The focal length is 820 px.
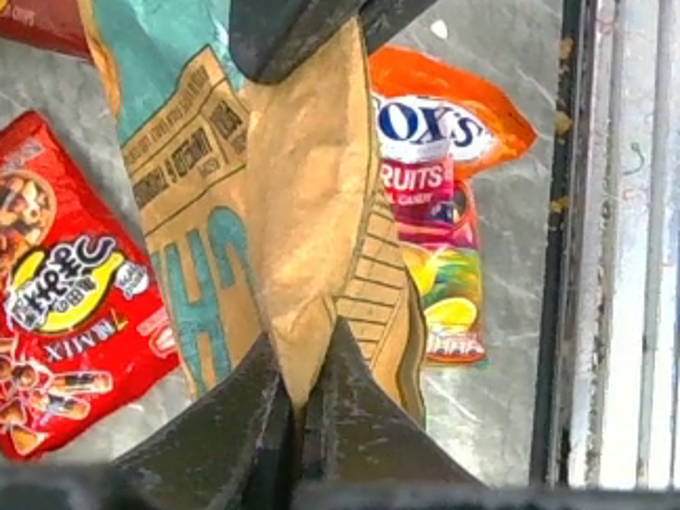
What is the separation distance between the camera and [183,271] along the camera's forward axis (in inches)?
6.28

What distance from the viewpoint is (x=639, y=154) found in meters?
0.47

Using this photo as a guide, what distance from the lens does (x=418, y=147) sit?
40.8 cm

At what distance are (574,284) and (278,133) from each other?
1.181ft

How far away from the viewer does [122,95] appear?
166 millimetres

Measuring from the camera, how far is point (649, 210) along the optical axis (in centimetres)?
46.8

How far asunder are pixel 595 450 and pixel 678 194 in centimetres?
15.5

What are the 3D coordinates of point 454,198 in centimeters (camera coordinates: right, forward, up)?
(5.7, 41.2, 2.9)

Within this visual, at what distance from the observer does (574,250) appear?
45.8 centimetres

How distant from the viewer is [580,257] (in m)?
0.46

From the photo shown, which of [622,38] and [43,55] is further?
[622,38]

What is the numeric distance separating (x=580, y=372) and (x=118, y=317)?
246 mm

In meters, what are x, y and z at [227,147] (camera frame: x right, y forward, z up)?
(-0.020, 0.144, 0.019)

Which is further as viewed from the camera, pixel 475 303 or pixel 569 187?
pixel 569 187

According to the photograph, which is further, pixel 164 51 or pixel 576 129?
pixel 576 129

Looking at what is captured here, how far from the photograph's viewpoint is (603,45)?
0.47 meters

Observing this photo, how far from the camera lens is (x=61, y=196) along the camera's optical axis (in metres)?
0.38

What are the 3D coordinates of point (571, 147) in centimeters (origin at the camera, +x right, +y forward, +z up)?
(13.3, 46.9, 6.2)

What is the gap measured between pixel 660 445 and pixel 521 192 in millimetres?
159

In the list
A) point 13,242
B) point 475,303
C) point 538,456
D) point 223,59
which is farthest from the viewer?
point 538,456

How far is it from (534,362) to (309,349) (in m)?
0.35

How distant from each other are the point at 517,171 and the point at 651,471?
0.593ft

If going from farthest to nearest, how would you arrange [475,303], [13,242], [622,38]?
[622,38]
[475,303]
[13,242]
